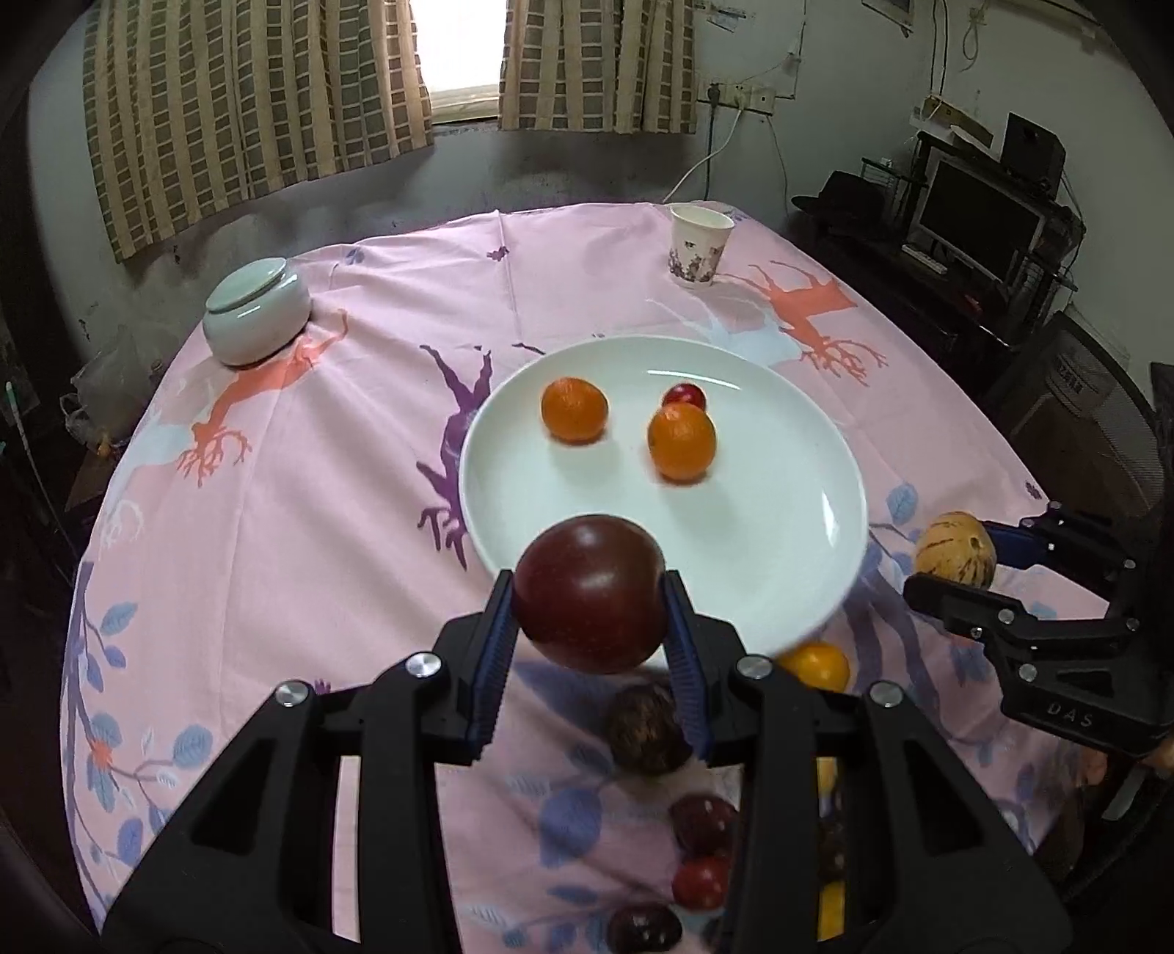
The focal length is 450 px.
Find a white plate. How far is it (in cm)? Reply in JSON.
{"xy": [771, 529], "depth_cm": 26.5}
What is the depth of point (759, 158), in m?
1.012
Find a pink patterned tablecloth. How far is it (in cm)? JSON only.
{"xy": [330, 514], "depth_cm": 26.7}
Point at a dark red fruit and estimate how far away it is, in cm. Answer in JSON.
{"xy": [591, 593], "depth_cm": 10.1}
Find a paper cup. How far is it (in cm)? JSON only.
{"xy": [698, 245], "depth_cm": 43.0}
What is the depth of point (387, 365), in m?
0.372
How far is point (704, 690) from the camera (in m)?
0.071
